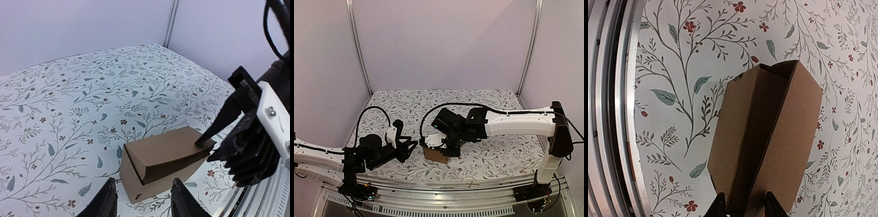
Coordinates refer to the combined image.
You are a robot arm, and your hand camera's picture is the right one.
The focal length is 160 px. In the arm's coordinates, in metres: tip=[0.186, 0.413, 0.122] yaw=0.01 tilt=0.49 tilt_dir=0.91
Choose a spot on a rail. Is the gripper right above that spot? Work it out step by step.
Rail: pixel (620, 96)
Spot straight below the gripper: (744, 199)
Offset right in the image ≈ -0.124 m
Offset up in the image ≈ 0.075 m
Image right, in the arm's axes = (cos(yaw), sin(yaw)) = (cos(0.01), sin(0.01)) = (1.000, 0.010)
Image up, in the arm's axes = (-sin(yaw), cos(yaw)) = (-0.010, 1.000)
Move = offset right · image right + offset up · image up = -0.124 · (1.000, 0.010) + 0.075 · (-0.010, 1.000) = (-0.125, 0.074) m
Goal = tip + move = (0.186, 0.413) + (-0.125, 0.074) = (0.061, 0.487) m
Distance to move = √((-0.125)² + 0.074²) = 0.145 m
Lined up (within 0.02 m)? 0.145 ≥ 0.02, so no
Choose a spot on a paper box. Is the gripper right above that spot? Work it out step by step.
Paper box: pixel (781, 130)
Spot straight below the gripper: (744, 199)
Offset right in the image ≈ 0.020 m
Offset up in the image ≈ 0.044 m
Image right, in the arm's axes = (cos(yaw), sin(yaw)) = (cos(0.01), sin(0.01)) = (1.000, 0.010)
Image up, in the arm's axes = (-sin(yaw), cos(yaw)) = (-0.010, 1.000)
Move = offset right · image right + offset up · image up = 0.020 · (1.000, 0.010) + 0.044 · (-0.010, 1.000) = (0.020, 0.044) m
Goal = tip + move = (0.186, 0.413) + (0.020, 0.044) = (0.206, 0.457) m
Distance to move = √(0.020² + 0.044²) = 0.048 m
Lined up (within 0.02 m)? 0.048 ≥ 0.02, so no
